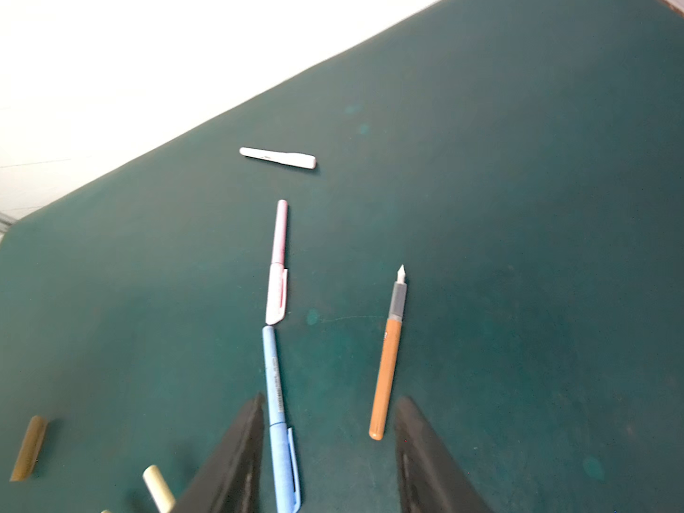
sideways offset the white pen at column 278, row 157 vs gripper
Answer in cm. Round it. left by 6 cm
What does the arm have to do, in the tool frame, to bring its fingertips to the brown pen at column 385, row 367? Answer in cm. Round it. right by 5 cm, down by 11 cm and forward by 11 cm
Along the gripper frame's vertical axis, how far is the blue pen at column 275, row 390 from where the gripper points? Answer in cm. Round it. down by 14 cm
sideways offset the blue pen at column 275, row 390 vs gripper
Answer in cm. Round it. left by 4 cm
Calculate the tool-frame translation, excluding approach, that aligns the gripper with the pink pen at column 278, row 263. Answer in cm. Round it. left by 5 cm and down by 9 cm
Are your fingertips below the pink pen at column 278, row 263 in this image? yes
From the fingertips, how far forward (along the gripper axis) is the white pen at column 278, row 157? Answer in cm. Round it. 34 cm
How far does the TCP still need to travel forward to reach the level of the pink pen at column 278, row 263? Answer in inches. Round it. 9 in
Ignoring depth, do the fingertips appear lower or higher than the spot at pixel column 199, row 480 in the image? higher
